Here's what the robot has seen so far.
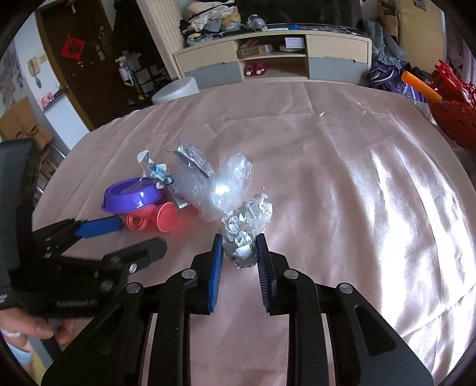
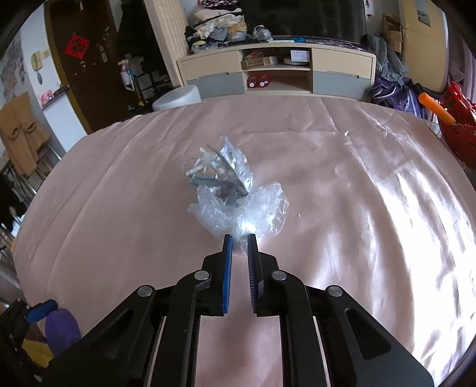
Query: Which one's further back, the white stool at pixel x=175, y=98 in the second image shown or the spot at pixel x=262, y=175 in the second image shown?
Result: I'd go with the white stool at pixel x=175, y=98 in the second image shown.
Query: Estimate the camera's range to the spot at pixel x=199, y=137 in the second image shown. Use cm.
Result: Around 25.7 cm.
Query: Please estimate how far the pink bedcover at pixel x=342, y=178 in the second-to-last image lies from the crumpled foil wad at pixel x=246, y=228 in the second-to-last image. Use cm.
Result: Approximately 11.0 cm.
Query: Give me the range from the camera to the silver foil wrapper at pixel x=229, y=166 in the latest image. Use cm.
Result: The silver foil wrapper at pixel x=229, y=166 in the latest image sits about 14.0 cm away.
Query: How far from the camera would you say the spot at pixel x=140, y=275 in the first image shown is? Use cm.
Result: Its depth is about 14.2 cm.
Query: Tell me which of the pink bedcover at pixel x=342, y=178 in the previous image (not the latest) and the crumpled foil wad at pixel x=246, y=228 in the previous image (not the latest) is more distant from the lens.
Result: The pink bedcover, it's more distant.
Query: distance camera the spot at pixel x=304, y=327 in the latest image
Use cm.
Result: 4.7 cm or so.
